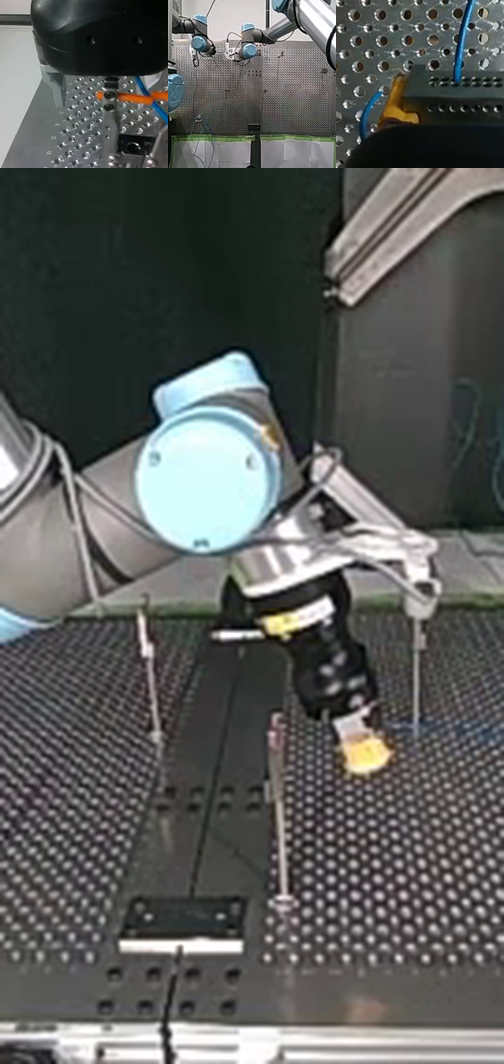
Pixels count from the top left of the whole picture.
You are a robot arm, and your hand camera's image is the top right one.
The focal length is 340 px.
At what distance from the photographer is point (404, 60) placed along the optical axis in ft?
0.929

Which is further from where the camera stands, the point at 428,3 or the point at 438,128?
the point at 428,3

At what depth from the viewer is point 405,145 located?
8.5cm

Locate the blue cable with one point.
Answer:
(469,14)

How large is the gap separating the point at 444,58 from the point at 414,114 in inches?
6.29

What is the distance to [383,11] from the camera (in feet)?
0.924

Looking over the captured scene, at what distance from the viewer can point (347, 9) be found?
0.283 metres

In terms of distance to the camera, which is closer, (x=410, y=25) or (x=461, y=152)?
(x=461, y=152)

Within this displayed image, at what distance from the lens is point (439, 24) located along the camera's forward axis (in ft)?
0.901

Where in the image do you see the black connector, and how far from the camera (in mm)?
[463, 87], 120 mm

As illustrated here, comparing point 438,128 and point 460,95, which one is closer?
point 438,128

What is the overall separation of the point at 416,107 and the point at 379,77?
17.1 cm

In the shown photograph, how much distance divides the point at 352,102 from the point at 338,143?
0.037m

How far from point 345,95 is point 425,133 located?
21.5 centimetres

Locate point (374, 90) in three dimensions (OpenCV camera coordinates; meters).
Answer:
(-0.037, 0.005, 0.290)

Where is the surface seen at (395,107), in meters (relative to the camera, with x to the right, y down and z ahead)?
(-0.008, 0.008, 0.123)

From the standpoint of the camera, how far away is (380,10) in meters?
0.280

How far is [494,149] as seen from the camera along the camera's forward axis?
81mm

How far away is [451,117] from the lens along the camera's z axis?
0.121 metres
